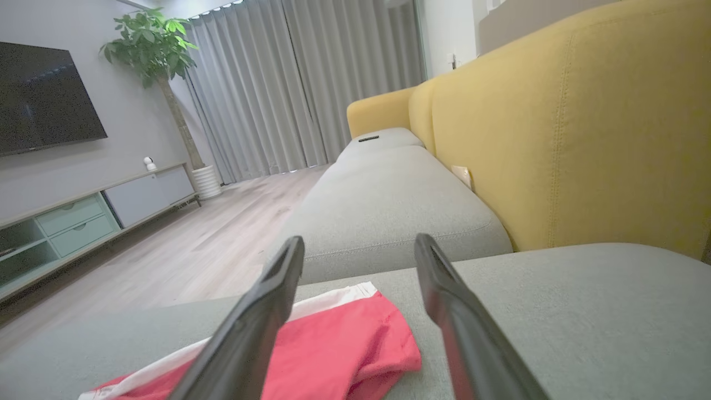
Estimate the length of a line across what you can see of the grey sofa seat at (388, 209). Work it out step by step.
True span ≈ 50.7 cm
Endpoints: (284, 225), (476, 196)
Span in the image = √((476 - 284)² + (225 - 196)²) = 194 px
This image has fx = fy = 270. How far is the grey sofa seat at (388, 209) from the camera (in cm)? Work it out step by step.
Depth = focal length × true span / span in the image = 270 × 50.7 / 194 = 70.6 cm
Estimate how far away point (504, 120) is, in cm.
55.2
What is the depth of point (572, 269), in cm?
32.9
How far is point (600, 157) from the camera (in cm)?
40.6
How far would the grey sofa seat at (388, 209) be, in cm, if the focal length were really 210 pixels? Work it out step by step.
Depth = focal length × true span / span in the image = 210 × 50.7 / 194 = 54.9 cm
